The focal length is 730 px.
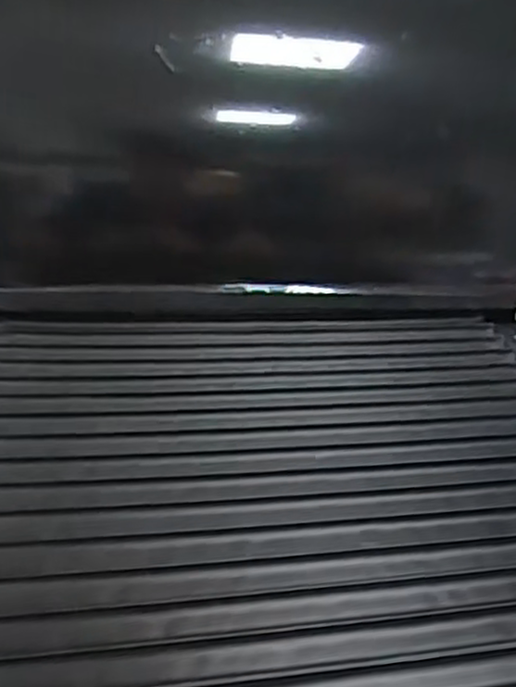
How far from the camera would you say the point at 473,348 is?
101.7cm

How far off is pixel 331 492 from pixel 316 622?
0.622 feet

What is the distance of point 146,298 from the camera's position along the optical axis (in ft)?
3.371

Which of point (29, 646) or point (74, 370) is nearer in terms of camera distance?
point (29, 646)

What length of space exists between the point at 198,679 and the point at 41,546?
212 mm

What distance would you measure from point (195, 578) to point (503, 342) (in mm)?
607

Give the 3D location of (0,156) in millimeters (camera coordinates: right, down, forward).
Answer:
(-633, -435, 2064)

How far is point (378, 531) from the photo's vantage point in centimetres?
68.6

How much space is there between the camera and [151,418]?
2.901 ft

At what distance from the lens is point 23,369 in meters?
0.929

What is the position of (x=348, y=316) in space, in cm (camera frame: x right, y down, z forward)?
(12.6, -3.0, 101.3)

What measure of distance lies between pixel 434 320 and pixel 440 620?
0.582 m

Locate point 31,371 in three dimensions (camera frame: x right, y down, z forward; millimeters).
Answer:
(-269, 44, 924)

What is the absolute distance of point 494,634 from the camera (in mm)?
564

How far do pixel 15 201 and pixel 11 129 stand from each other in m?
0.172

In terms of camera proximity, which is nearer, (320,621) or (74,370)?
(320,621)

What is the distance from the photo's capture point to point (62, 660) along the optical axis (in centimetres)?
54.0

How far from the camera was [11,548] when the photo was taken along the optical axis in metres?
0.648

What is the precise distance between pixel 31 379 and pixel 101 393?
3.34 inches

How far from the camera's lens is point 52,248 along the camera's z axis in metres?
2.186
